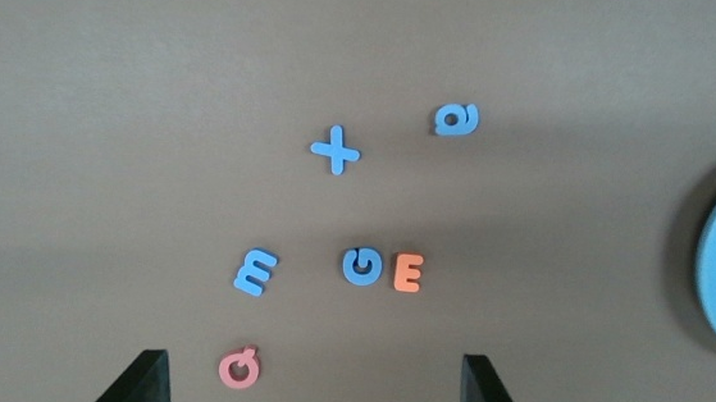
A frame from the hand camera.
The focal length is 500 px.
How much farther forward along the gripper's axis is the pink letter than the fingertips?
Estimated 0.249 metres.
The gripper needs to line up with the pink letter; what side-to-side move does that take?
Something like 0.081 metres left.
